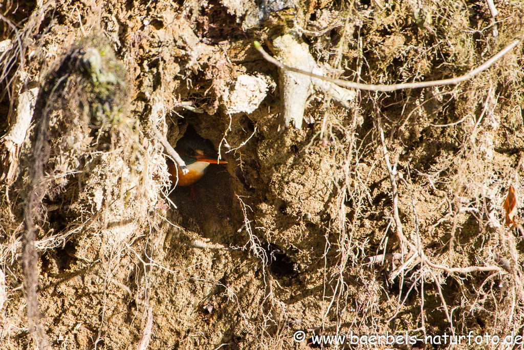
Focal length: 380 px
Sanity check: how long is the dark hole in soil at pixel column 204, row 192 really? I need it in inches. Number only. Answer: 6.0
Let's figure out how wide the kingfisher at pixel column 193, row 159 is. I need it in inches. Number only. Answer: 1.9
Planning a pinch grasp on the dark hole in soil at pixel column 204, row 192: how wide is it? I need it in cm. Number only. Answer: 7.7
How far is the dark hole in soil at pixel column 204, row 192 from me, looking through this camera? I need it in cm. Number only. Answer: 50.1
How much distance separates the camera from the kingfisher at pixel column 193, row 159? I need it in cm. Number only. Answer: 48.7
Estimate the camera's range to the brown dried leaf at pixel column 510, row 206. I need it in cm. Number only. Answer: 41.8
